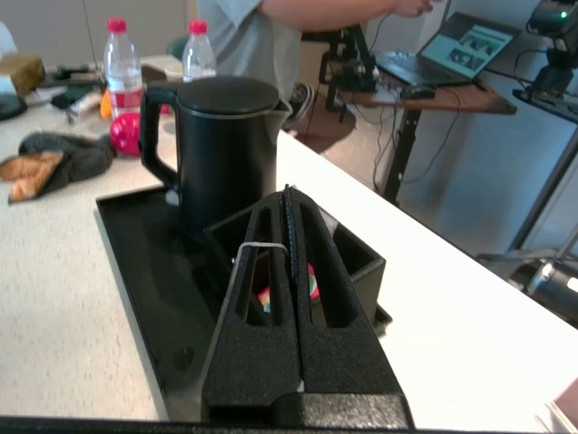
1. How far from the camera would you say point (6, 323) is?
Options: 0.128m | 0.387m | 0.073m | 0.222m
0.387m
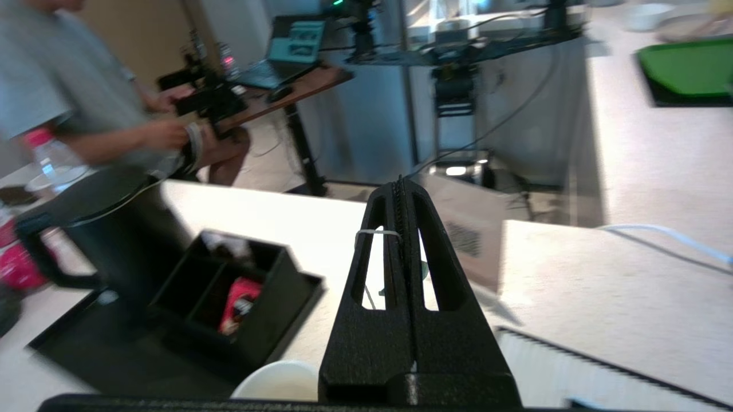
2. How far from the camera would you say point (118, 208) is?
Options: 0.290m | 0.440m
0.440m
